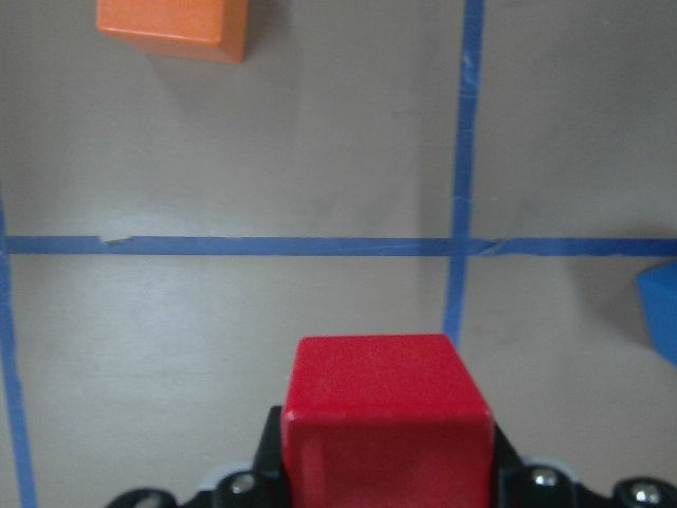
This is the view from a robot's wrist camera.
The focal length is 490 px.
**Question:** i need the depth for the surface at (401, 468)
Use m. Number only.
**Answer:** 0.121

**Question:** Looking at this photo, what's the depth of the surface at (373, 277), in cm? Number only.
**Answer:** 26.3

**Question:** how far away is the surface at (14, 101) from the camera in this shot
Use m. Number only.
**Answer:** 0.242

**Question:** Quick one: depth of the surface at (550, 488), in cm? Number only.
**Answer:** 10.5

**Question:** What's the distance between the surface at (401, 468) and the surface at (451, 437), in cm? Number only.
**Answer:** 1.4

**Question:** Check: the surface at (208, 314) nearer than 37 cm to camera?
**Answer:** Yes

